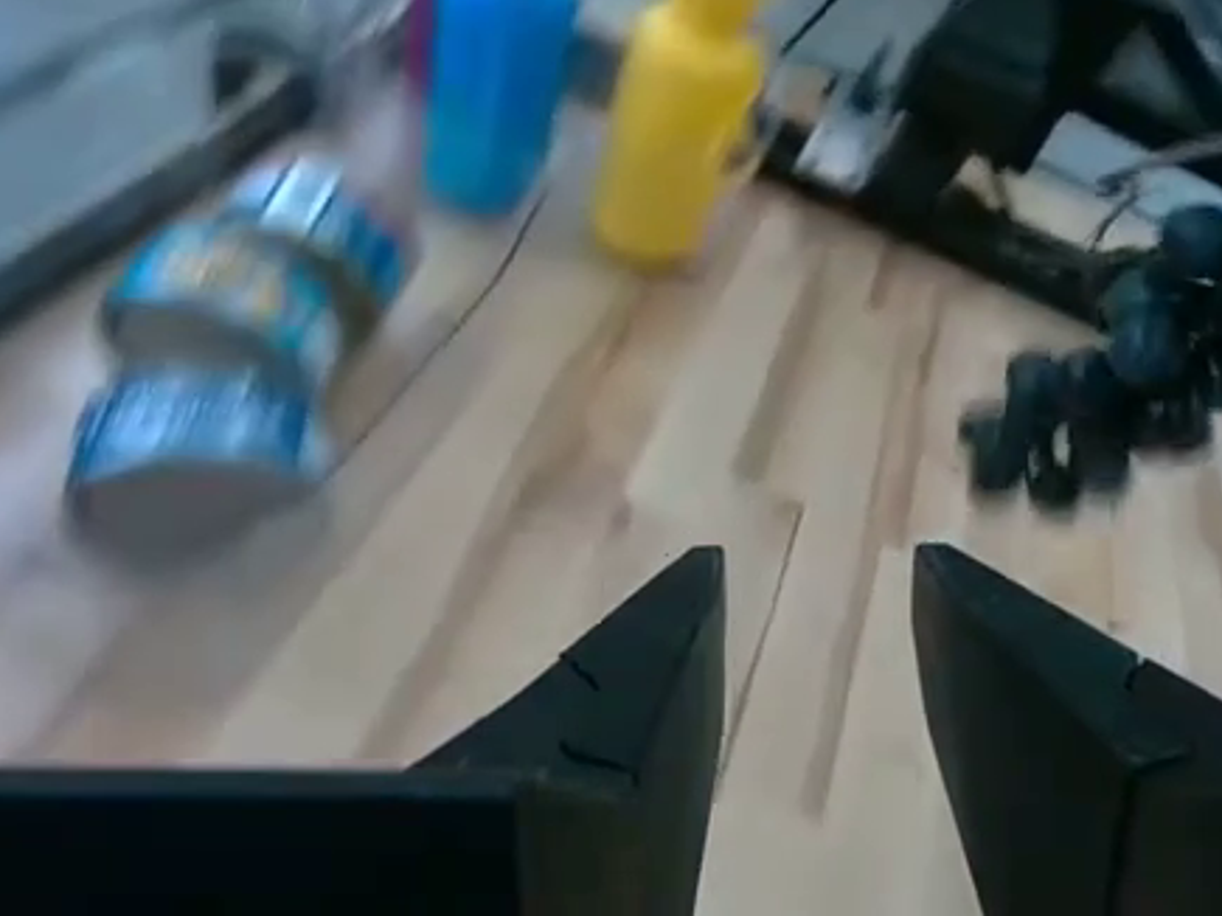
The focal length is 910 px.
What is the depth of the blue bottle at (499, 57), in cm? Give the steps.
True size ≈ 6.9 cm
Edge pixels: (434, 54), (566, 62)
Size in pixels = √((566 - 434)² + (62 - 54)²) = 132 px
Distance = focal length × true size / size in pixels = 910 × 6.9 / 132 = 47.6 cm
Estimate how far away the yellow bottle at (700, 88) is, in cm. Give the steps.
True size ≈ 7.0 cm
Edge pixels: (624, 66), (751, 103)
Size in pixels = √((751 - 624)² + (103 - 66)²) = 132 px
Distance = focal length × true size / size in pixels = 910 × 7.0 / 132 = 48.3 cm
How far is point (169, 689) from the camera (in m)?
0.322
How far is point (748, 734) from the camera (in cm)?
38.1
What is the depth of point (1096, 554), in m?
0.519
